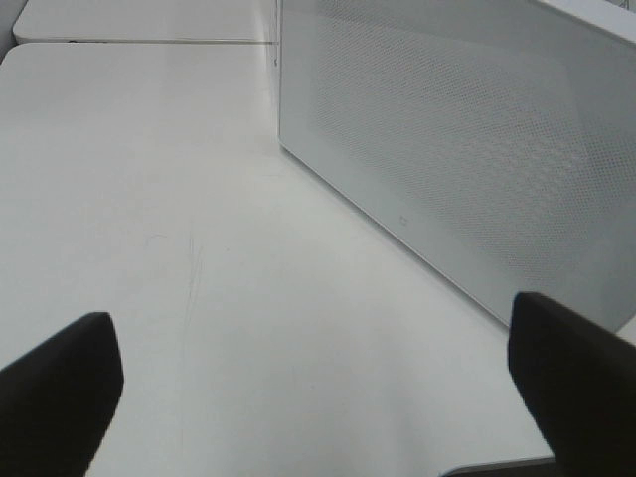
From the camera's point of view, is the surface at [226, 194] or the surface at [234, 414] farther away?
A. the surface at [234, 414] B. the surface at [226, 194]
B

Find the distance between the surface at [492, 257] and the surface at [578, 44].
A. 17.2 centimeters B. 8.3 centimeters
A

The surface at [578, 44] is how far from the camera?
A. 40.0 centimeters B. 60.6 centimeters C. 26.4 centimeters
C

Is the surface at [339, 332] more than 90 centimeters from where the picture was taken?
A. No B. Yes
A

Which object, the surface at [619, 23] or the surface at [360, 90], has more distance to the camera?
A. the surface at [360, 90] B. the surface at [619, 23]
A

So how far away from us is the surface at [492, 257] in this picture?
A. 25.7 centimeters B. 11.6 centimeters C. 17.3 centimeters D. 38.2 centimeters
D

